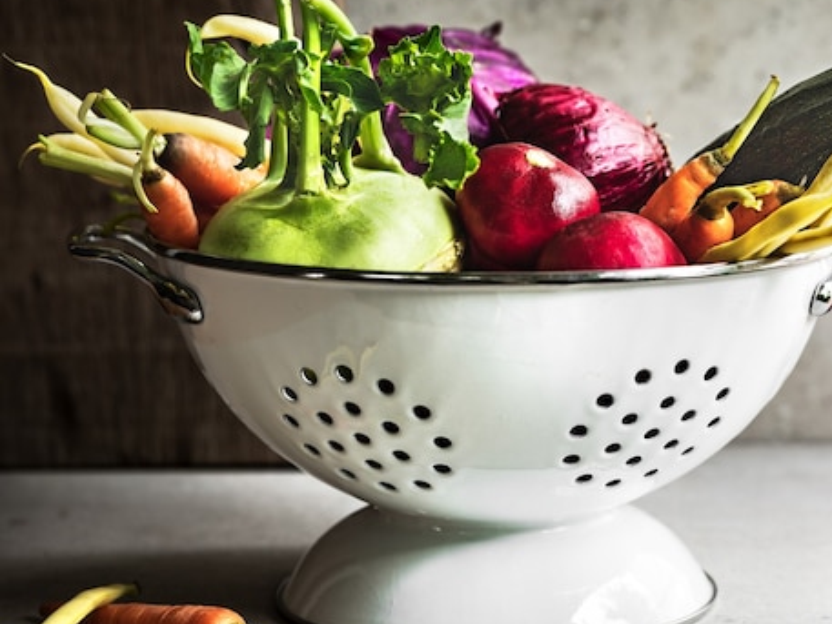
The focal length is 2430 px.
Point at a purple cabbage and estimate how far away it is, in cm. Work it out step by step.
Position in the image: (483, 80)
Opposite edges: (385, 110), (521, 60)
Apparent size = √((521 − 385)² + (110 − 60)²) = 145 px
True size ≈ 6.1 cm
Distance = focal length × true size / apparent size = 2430 × 6.1 / 145 = 102.2 cm
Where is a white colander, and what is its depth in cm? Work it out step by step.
Position in the image: (494, 430)
Opposite edges: (71, 248), (749, 422)
Apparent size = √((749 − 71)² + (422 − 248)²) = 700 px
True size ≈ 24.9 cm
Distance = focal length × true size / apparent size = 2430 × 24.9 / 700 = 86.4 cm
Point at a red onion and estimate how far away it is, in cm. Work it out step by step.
Position in the image: (588, 139)
Opposite edges: (505, 93), (661, 181)
Apparent size = √((661 − 505)² + (181 − 93)²) = 179 px
True size ≈ 6.8 cm
Distance = focal length × true size / apparent size = 2430 × 6.8 / 179 = 92.3 cm
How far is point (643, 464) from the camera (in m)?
0.879
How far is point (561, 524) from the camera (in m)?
0.901
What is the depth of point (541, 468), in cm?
85.8
